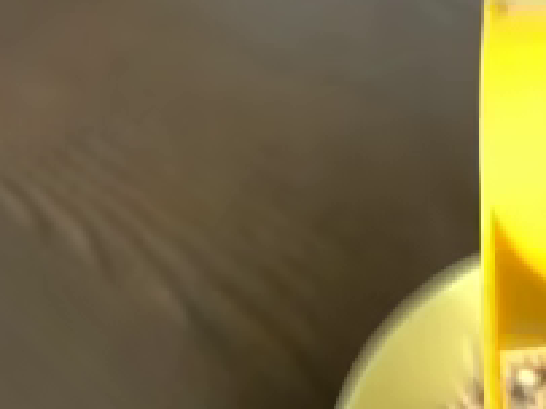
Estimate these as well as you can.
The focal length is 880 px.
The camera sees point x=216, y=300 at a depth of 411 millimeters.
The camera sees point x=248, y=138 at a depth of 471 millimeters.
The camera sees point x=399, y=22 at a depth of 476 millimeters.
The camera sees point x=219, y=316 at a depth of 404 millimeters.
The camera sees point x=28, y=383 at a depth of 431 millimeters.
